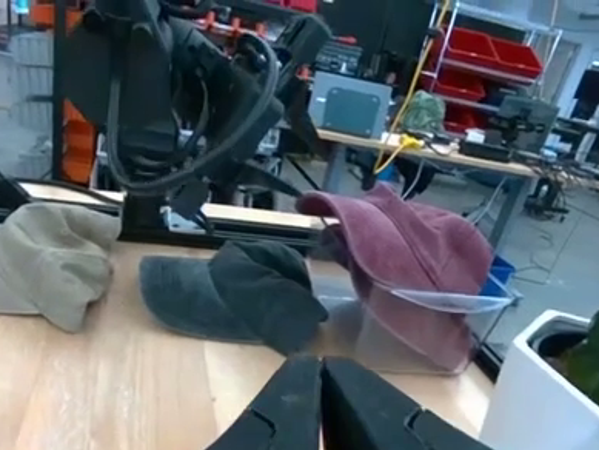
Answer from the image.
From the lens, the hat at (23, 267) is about 45.3 cm away.
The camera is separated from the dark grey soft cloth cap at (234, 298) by 49.4 cm.
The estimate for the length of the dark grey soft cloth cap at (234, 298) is 18.7 cm.
